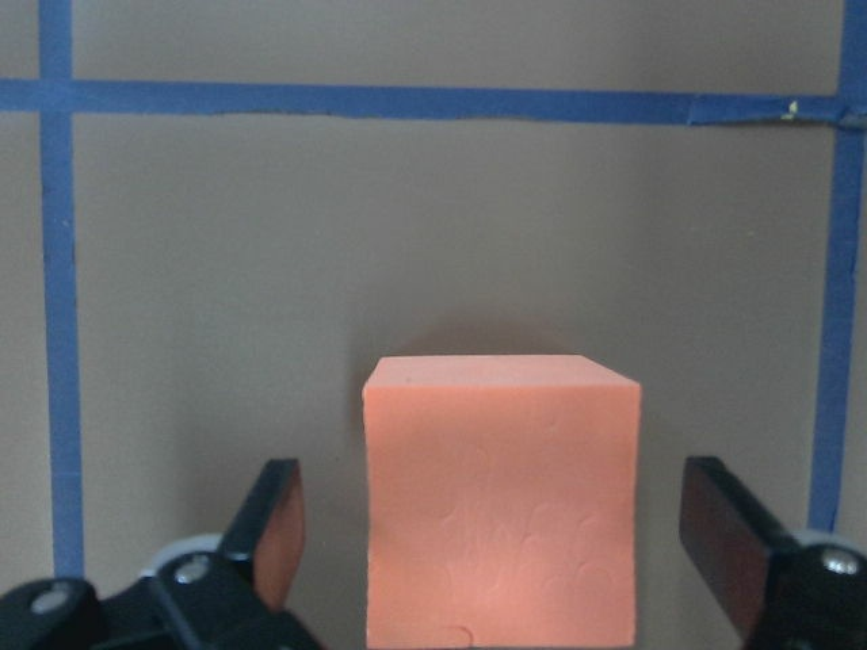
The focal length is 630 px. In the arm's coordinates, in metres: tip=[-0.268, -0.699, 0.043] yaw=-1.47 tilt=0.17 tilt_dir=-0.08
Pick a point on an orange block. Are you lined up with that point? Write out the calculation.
Orange block: pixel (501, 457)
Spot straight below the gripper: (490, 476)
Offset right in the image ~ 0.001 m
Offset up in the image ~ 0.010 m
Image right, in the arm's axes = (cos(yaw), sin(yaw)) = (cos(-1.47), sin(-1.47)) = (0.101, -0.995)
Image up, in the arm's axes = (-sin(yaw), cos(yaw)) = (0.995, 0.101)
Move = offset right * image right + offset up * image up = 0.001 * (0.101, -0.995) + 0.010 * (0.995, 0.101) = (0.010, 0.000) m
Goal = tip + move = (-0.268, -0.699) + (0.010, 0.000) = (-0.258, -0.699) m
Length of the move = sqrt(0.010**2 + 0.000**2) = 0.010 m
Lined up (within 0.02 m)? 0.010 < 0.02, so yes
